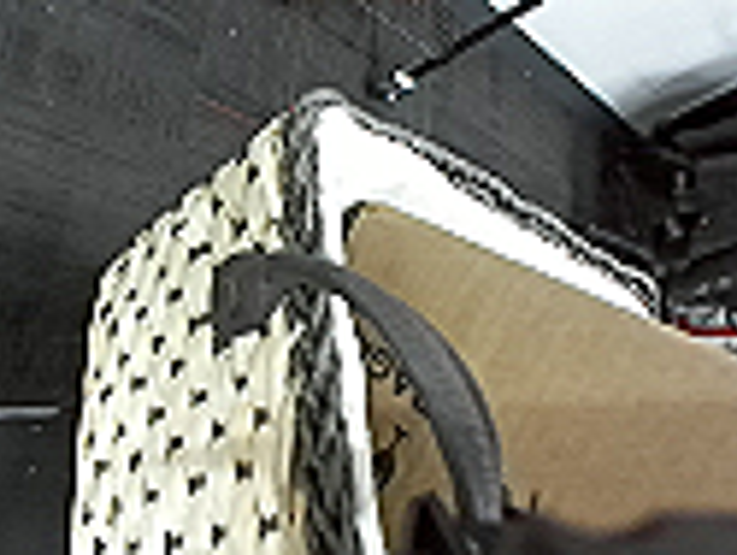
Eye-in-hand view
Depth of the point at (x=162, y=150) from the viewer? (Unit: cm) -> ~88.9 centimetres.
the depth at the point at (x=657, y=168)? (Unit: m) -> ~2.093 metres.
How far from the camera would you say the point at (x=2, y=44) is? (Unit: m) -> ~0.752 metres.
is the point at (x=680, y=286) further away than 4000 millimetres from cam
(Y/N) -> N.
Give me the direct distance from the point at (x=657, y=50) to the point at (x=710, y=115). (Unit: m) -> ~0.249 metres.
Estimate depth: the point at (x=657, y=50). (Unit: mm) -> ~1515 millimetres.
